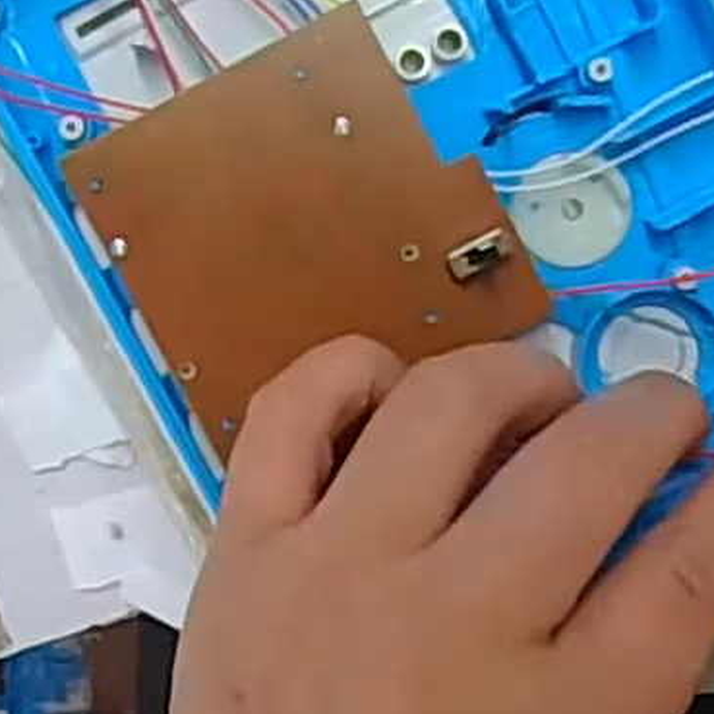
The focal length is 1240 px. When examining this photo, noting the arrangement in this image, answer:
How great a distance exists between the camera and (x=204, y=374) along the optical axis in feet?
0.825

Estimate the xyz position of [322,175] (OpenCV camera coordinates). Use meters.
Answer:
(-0.007, -0.036, 0.245)

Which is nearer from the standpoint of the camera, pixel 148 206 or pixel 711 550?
pixel 711 550

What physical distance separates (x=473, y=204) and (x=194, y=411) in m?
0.070

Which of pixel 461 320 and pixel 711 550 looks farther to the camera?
pixel 461 320

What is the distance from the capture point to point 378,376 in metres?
0.233

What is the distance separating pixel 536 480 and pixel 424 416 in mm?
22

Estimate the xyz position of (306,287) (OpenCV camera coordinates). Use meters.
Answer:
(-0.010, -0.014, 0.249)

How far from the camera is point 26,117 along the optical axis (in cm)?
24.1

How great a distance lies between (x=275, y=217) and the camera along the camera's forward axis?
0.247 meters

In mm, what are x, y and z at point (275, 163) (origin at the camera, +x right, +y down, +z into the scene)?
(-16, -39, 244)

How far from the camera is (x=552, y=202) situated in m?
0.255

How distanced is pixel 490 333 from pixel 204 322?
5.7 cm

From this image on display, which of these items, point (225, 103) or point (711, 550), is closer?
point (711, 550)

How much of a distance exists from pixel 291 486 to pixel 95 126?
0.082 meters

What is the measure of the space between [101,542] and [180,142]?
10.9 centimetres

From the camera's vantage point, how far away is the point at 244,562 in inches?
8.95

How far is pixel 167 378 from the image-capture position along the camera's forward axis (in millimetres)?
254

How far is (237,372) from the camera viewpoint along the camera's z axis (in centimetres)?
25.2

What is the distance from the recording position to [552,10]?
24.5 centimetres

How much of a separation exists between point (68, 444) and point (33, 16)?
0.346ft
